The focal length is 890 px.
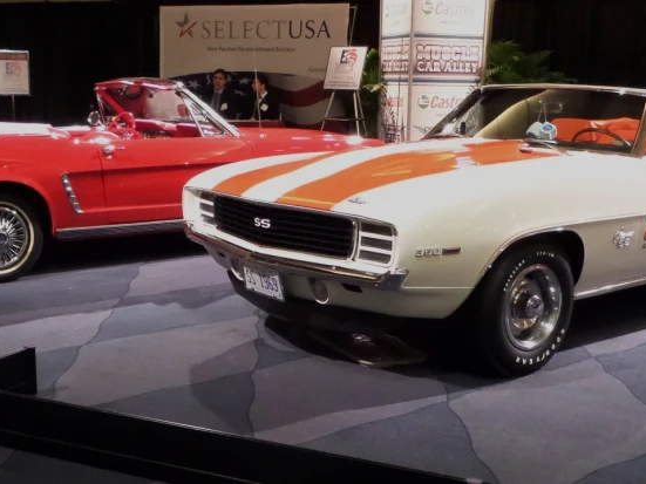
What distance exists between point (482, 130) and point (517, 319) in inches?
57.0

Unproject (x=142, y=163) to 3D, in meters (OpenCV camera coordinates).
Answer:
(-1.20, -0.52, 5.90)

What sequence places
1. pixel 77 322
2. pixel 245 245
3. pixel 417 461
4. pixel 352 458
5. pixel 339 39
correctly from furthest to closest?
pixel 339 39
pixel 77 322
pixel 245 245
pixel 417 461
pixel 352 458

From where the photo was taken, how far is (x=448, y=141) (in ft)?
16.0

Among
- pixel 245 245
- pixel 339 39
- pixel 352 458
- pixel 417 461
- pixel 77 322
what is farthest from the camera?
pixel 339 39

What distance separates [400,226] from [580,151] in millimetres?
1471

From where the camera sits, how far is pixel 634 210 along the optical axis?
4.09 meters

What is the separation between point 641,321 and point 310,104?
7079 millimetres

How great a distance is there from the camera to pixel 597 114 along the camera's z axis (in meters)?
4.63

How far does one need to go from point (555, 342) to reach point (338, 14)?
678 centimetres

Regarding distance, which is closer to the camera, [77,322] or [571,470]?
[571,470]

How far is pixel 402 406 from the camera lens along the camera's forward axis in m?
3.62

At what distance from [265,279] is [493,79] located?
6.28 meters

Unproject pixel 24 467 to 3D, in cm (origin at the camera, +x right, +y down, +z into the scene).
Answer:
(-103, 78, 308)

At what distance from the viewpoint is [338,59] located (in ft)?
31.6

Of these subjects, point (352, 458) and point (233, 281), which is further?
point (233, 281)

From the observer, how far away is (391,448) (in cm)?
321

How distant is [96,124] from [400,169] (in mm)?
3164

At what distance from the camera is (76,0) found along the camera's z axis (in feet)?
45.5

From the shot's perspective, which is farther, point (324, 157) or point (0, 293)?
point (0, 293)

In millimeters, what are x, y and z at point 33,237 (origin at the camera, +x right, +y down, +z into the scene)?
(-1864, -30, 5726)

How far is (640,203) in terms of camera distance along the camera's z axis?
412 centimetres

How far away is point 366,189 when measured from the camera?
3.64 m
